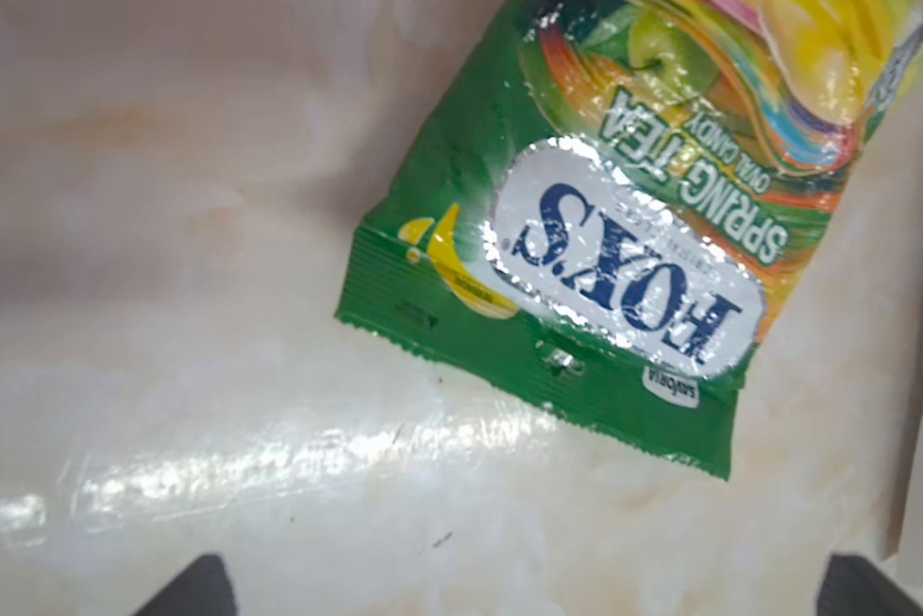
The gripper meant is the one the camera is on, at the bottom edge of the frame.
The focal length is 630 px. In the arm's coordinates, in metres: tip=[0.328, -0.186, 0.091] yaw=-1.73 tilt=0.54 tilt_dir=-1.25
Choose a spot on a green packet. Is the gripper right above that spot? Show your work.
Green packet: at (588, 240)
Spot straight below the gripper: (376, 384)
Error right in the image: about 0.046 m
Error up in the image: about 0.035 m
Image right, in the arm's axes = (cos(yaw), sin(yaw)) = (cos(-1.73), sin(-1.73)) = (-0.159, -0.987)
Image up, in the arm's axes = (-sin(yaw), cos(yaw)) = (0.987, -0.159)
Move = error right * image right + error up * image up = 0.046 * (-0.159, -0.987) + 0.035 * (0.987, -0.159) = (0.027, -0.051) m
New position = tip + move = (0.328, -0.186) + (0.027, -0.051) = (0.355, -0.237) m
Length of the move = sqrt(0.027^2 + (-0.051)^2) = 0.058 m
Lined up (within 0.02 m)? 0.058 >= 0.02, so no
